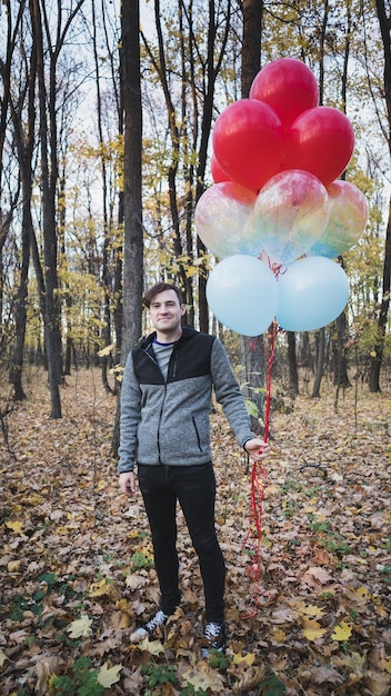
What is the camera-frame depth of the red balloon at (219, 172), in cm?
281.4
